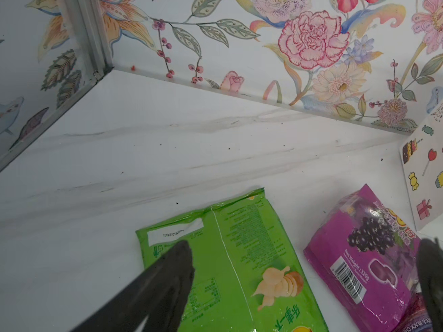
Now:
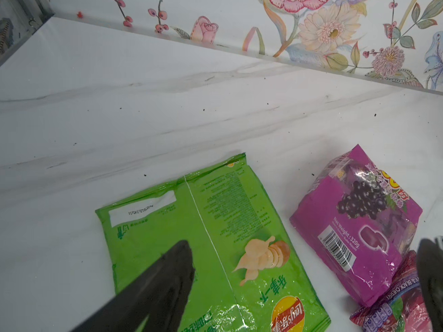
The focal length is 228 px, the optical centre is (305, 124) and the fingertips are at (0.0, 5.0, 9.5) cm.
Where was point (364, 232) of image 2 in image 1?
[373, 265]
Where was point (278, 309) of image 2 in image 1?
out of view
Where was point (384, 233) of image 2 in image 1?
[392, 268]
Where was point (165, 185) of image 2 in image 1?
[194, 213]
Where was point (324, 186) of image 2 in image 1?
[335, 220]
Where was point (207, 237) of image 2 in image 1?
[229, 263]
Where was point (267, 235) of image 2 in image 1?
[282, 265]
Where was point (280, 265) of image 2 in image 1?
[294, 295]
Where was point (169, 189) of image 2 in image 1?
[198, 216]
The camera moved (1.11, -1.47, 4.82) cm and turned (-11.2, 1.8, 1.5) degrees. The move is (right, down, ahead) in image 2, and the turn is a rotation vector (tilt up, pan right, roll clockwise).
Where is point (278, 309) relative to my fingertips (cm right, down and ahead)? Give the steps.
Same point in image 1: out of view, so can't triangulate
Estimated depth ≈ 24.5 cm
Right of the camera ≈ -2.9 cm
Down from the camera ≈ 18.6 cm
From the fingertips = (right, down, depth) - fingertips = (-2.9, 18.6, 24.5) - (0.0, 5.0, 9.5) = (-2.9, 13.6, 15.0) cm
Between the fingers? no
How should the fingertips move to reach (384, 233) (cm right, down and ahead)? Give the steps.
Same point in image 1: (392, 268)
Lens distortion: small, but non-square pixels can throw off triangulation
Estimated depth ≈ 28.3 cm
Right of the camera ≈ 9.8 cm
Down from the camera ≈ 12.7 cm
From the fingertips = (right, down, depth) - fingertips = (9.8, 12.7, 28.3) - (0.0, 5.0, 9.5) = (9.8, 7.7, 18.8) cm
Between the fingers? no
